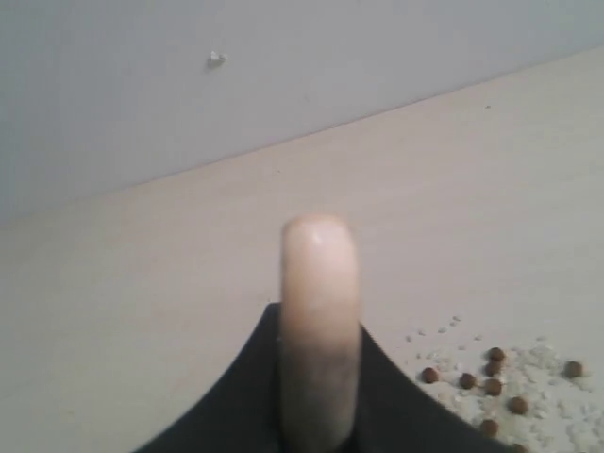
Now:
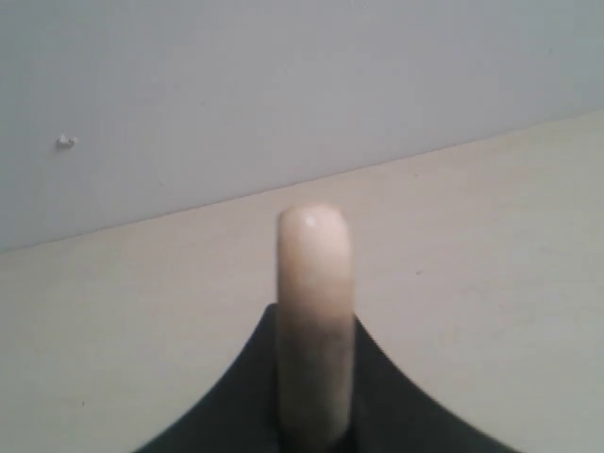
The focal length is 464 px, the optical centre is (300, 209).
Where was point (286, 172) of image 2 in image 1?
[438, 78]
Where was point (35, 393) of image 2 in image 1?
[209, 292]
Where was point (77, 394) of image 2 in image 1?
[252, 293]
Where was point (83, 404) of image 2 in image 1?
[260, 301]
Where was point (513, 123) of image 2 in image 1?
out of view
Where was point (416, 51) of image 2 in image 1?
out of view
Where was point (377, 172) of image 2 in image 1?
[553, 69]
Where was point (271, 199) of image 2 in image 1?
[421, 109]
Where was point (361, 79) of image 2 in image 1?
out of view
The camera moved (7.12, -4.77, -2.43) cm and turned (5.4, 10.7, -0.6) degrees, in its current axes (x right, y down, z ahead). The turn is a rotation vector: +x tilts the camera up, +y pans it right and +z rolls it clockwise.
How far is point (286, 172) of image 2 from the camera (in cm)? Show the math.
Match in image 1: (438, 78)
Lens distortion: small
Corrected for the turn = (438, 78) rotated by (-5.4, -10.7, 0.6) degrees = (347, 129)
Shift in x = 347 − 286 = 61 px
Pixels from centre = 347 − 300 = 47 px
Depth = (focal length × move right − pixels from centre × move ahead) / shift = (464 × 7.12 − 47 × (-2.43)) / 61 = (3303.68 − (-114.21)) / 61 = 3417.89 / 61 = 56.0 cm
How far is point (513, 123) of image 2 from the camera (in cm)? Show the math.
Match in image 1: out of view, so can't triangulate
Depth by eye ≈ 52.7 cm
